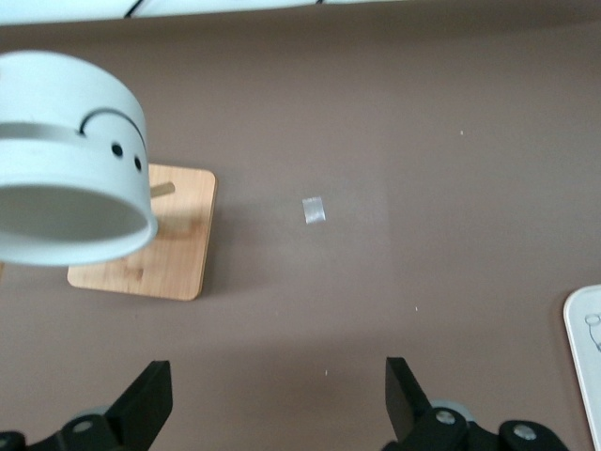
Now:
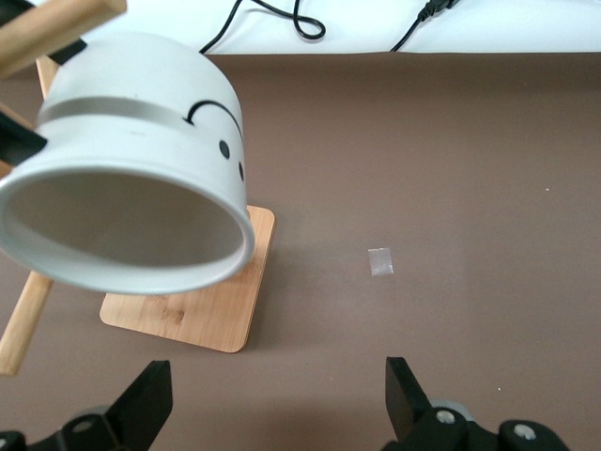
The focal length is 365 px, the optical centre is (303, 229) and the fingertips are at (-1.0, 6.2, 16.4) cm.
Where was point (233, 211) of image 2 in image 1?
[128, 200]
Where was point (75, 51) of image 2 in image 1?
out of view
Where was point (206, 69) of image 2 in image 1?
[95, 79]
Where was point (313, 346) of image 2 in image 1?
[259, 288]
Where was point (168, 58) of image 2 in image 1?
[57, 76]
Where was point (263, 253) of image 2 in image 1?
[208, 211]
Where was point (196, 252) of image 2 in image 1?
[122, 225]
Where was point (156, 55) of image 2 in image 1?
[46, 76]
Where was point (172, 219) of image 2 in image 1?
[94, 204]
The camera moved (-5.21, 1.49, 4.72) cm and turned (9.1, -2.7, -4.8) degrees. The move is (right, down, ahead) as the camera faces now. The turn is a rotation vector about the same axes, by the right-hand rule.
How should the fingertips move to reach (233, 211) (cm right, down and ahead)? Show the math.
Match in image 1: (128, 200)
Lens distortion: small
With the camera's turn undone = (128, 200) rotated by (-9.1, 2.7, 4.8) degrees = (150, 245)
Parallax in x = 150 - 233 = -83 px
Pixels from centre = 150 - 303 = -153 px
Depth = (focal length * move right - pixels from centre * move ahead) / parallax = (365 * (-5.21) - (-153) * 4.72) / (-83) = (-1901.65 - (-722.16)) / (-83) = -1179.49 / (-83) = 14.2 cm
Right of the camera = (x - centre x) * depth / focal length = (233 - 303) * 14.2 / 365 = -2.7 cm
Down from the camera = (y - centre y) * depth / focal length = (211 - 229) * 14.2 / 365 = -0.7 cm
From the fingertips = (right, down, depth) - fingertips = (-2.7, -0.7, 14.2) - (-1.0, 6.2, 16.4) = (-1.7, -6.9, -2.2) cm
Between the fingers? no
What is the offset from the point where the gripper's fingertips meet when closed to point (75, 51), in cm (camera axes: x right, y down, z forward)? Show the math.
Match in image 1: out of view, so can't triangulate
Depth by eye ≈ 14.5 cm
Right of the camera ≈ -9.2 cm
Down from the camera ≈ -7.2 cm
From the fingertips = (right, down, depth) - fingertips = (-9.2, -7.2, 14.5) - (-1.0, 6.2, 16.4) = (-8.2, -13.4, -1.9) cm
Between the fingers? no
